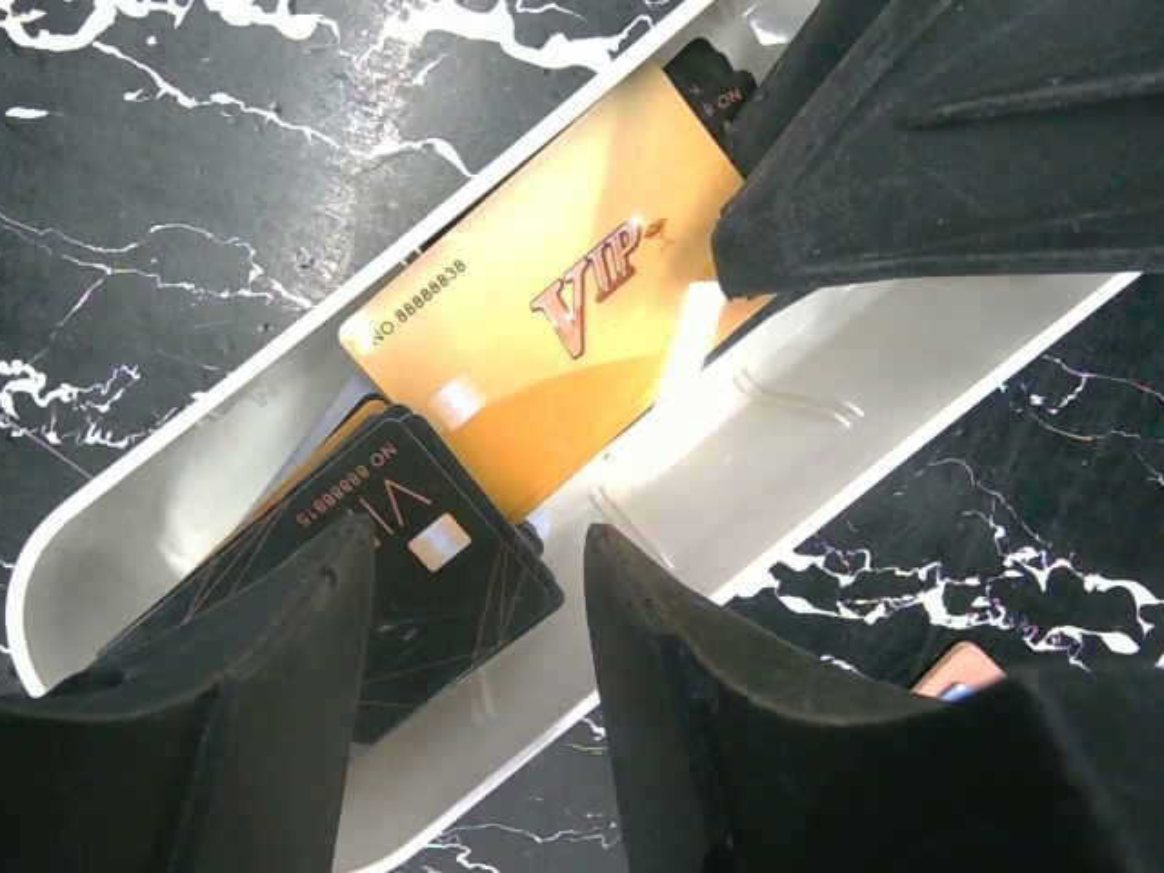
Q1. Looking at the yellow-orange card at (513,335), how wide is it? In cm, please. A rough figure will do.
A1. That'd be about 5 centimetres.

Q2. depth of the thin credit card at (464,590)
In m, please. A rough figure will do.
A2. The camera is 0.17 metres from the thin credit card at (464,590).

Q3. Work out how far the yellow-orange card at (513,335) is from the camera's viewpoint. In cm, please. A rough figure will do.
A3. It's 16 centimetres away.

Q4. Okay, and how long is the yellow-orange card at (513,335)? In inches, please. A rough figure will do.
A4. I'd guess 3 inches.

